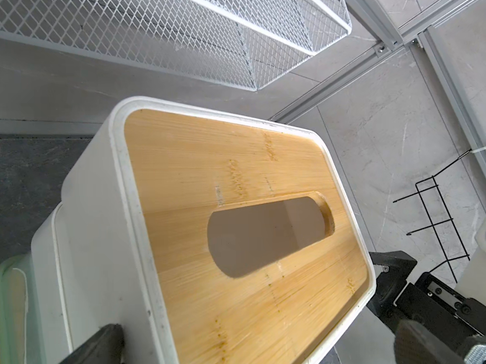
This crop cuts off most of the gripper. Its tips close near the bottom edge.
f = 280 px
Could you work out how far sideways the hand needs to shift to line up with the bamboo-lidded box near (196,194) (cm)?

Just about 2.8 cm left.

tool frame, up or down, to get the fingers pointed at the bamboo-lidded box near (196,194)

Move the gripper up.

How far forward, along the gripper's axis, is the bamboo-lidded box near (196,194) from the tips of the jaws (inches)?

1.6 in more.

